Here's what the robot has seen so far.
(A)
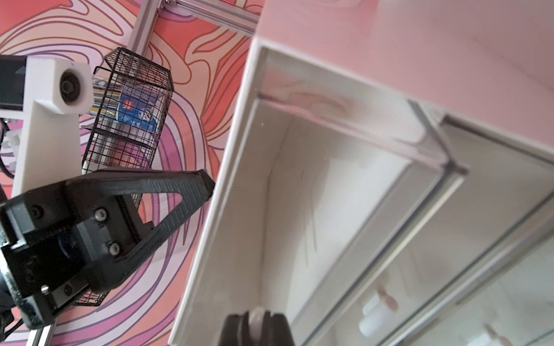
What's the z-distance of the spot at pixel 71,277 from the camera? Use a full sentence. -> The distance from the camera to the spot at pixel 71,277 is 180 mm.
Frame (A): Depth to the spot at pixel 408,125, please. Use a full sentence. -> The z-distance from the camera to the spot at pixel 408,125 is 79 mm.
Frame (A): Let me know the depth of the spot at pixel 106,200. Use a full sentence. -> From where the picture was taken, the spot at pixel 106,200 is about 187 mm away.
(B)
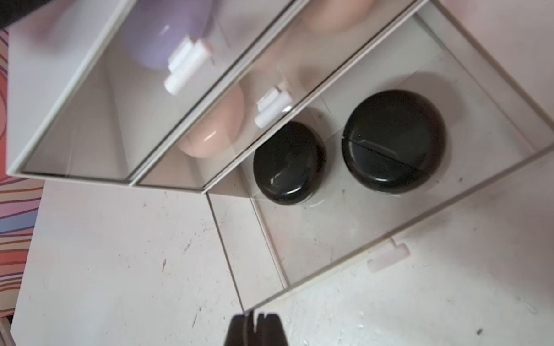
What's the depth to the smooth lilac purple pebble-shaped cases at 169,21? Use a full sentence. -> The camera sees the smooth lilac purple pebble-shaped cases at 169,21 at a depth of 99 mm.
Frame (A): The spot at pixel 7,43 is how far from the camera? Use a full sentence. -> The spot at pixel 7,43 has a depth from the camera of 531 mm.
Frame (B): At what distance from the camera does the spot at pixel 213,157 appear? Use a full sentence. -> The spot at pixel 213,157 is at a depth of 171 mm.
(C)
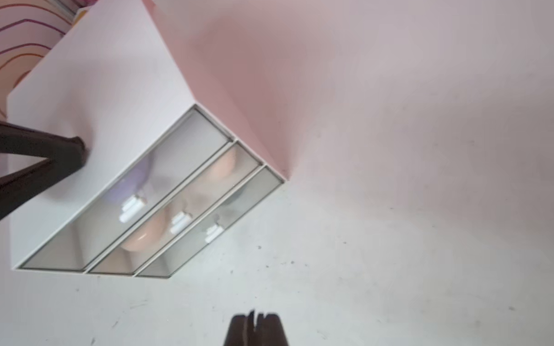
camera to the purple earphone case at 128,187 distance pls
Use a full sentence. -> The purple earphone case at 128,187 sits 204 mm from the camera.
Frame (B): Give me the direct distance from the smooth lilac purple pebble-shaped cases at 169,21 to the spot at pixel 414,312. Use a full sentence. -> A straight line from the smooth lilac purple pebble-shaped cases at 169,21 to the spot at pixel 414,312 would be 166 mm long.
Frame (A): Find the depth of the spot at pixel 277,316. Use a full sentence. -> The range from the camera to the spot at pixel 277,316 is 92 mm.
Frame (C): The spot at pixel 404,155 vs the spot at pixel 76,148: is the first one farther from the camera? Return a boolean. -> True
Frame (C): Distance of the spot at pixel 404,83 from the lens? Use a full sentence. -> Relative to the camera, the spot at pixel 404,83 sits at a depth of 278 mm.
